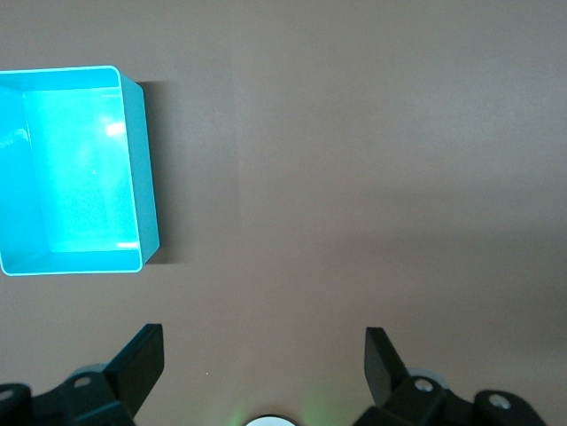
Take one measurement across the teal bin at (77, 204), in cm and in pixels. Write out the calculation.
Actual size ~ 32.6 cm
Edges: (74, 67), (80, 272)
Apparent size = sqrt((80 - 74)**2 + (272 - 67)**2) = 205 px
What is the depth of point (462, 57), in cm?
57.9
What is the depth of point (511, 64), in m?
0.580
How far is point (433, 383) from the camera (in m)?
0.104
